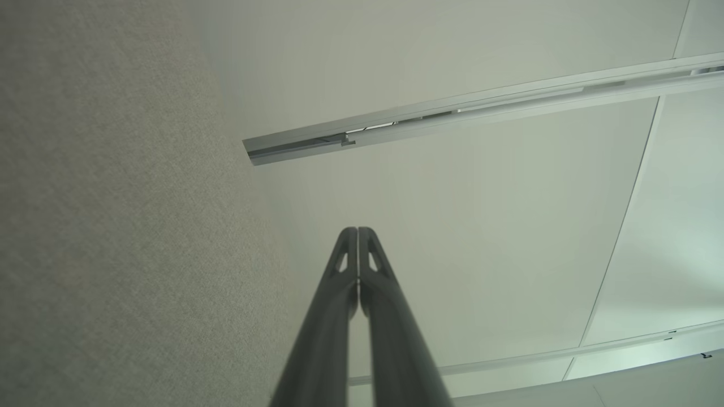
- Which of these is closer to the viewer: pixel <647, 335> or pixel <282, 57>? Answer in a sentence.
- Of pixel <647, 335> and pixel <282, 57>, the lower depth value goes to pixel <282, 57>.
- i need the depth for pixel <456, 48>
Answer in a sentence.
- The z-distance from the camera to pixel <456, 48> is 567 millimetres.
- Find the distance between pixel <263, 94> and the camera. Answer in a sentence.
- In camera coordinates, pixel <263, 94> has a depth of 607 millimetres.
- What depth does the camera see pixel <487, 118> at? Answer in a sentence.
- Pixel <487, 118> has a depth from the camera of 645 millimetres.
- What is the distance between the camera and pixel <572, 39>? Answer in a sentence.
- Pixel <572, 39> sits 558 millimetres from the camera.
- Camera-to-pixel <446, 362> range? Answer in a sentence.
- Relative to the camera, pixel <446, 362> sits at a depth of 1124 millimetres.
